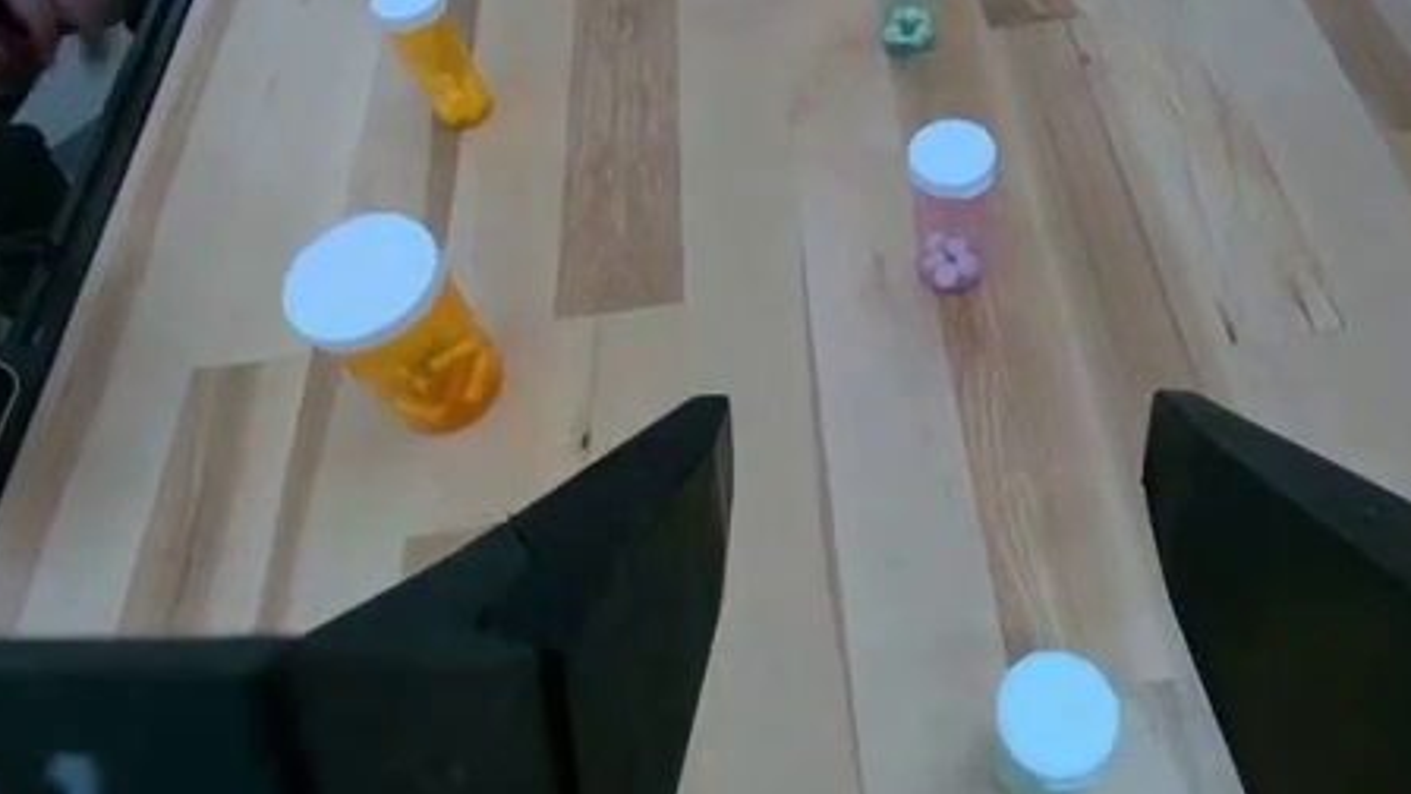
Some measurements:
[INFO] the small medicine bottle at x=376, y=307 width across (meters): 0.04
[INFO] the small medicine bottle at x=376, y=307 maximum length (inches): 3
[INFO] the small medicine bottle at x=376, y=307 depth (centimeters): 29
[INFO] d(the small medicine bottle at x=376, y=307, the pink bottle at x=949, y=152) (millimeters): 173
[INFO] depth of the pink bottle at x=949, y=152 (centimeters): 31
